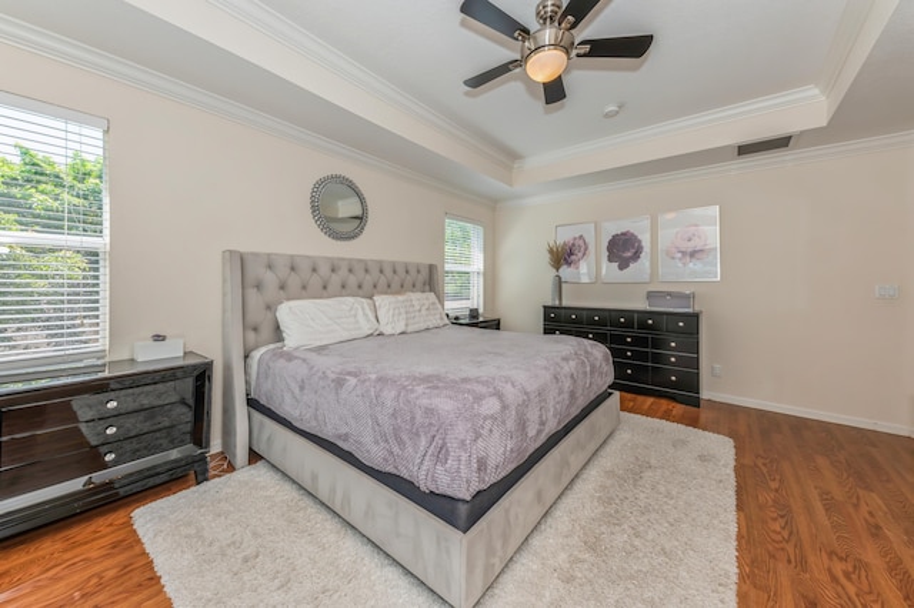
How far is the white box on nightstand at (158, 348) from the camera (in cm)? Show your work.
Opposite edges: (133, 352), (184, 347)
Real size ≈ 32.8 cm
Size in the image = √((184 − 133)² + (352 − 347)²) = 51 px
Focal length ≈ 350 px
Distance from the camera = focal length × real size ÷ size in the image = 350 × 32.8 ÷ 51 = 225.1 cm
